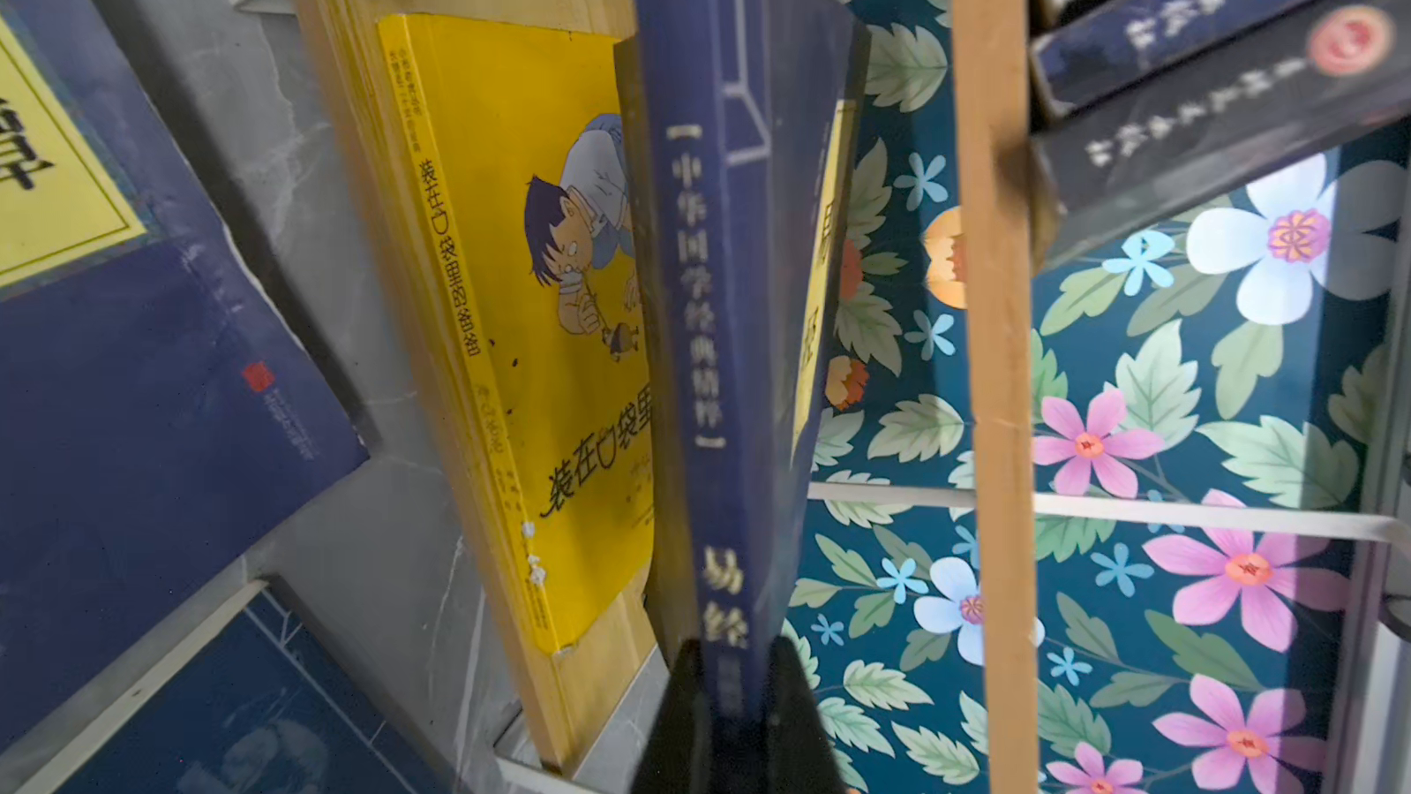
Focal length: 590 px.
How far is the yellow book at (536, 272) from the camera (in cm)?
20.4
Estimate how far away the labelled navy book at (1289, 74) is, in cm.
8.6
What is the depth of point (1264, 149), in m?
0.089
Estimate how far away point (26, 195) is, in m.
0.124
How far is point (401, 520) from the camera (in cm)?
21.9
